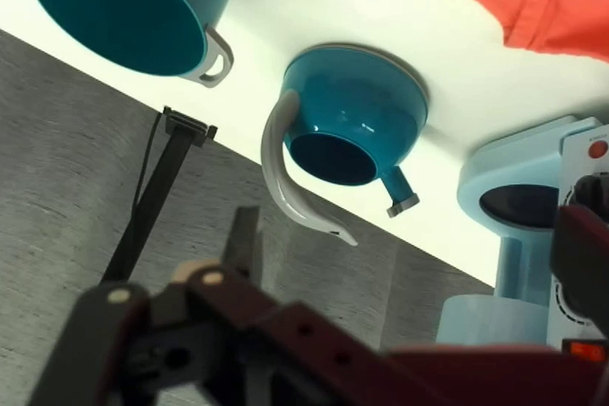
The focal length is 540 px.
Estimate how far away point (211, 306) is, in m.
0.106
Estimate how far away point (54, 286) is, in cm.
73.3
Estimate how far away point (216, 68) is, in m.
0.440
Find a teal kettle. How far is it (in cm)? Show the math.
Pixel: (346, 120)
Opposite edges: (262, 135), (410, 150)
Size in the image = sqrt((410 - 262)**2 + (150 - 135)**2) = 149 px
Physical size ~ 11.7 cm
Distance from the camera = focal length * physical size / size in the image = 540 * 11.7 / 149 = 42.4 cm
